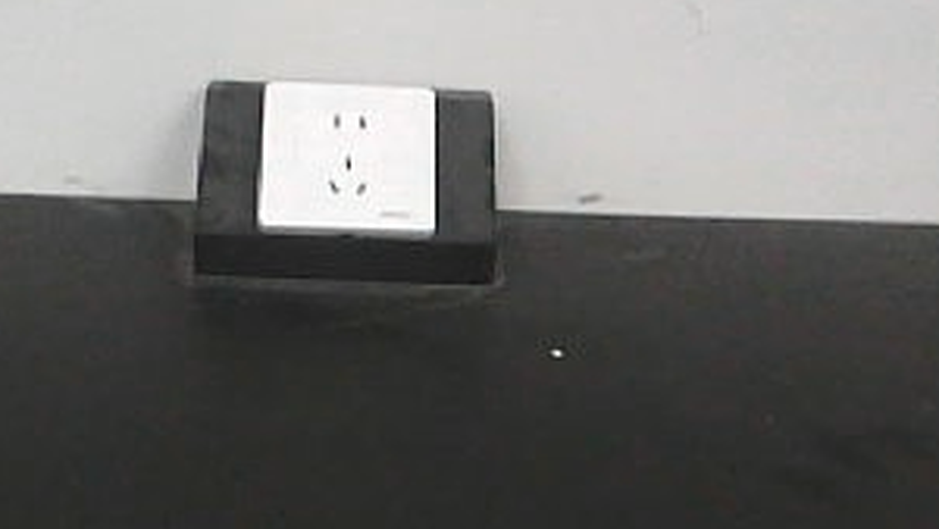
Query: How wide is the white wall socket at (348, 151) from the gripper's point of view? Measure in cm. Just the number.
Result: 8.5
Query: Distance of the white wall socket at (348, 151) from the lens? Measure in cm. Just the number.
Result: 76.7
